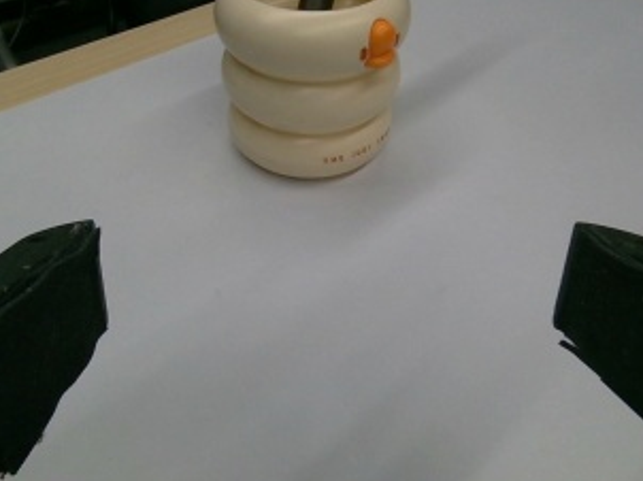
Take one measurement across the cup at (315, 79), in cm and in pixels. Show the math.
Real span ≈ 9.5 cm
Endpoints: (224, 79), (399, 79)
Apparent span = 399 − 224 = 175 px
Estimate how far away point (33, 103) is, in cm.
33.3
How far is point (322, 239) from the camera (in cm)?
25.0
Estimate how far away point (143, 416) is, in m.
0.19
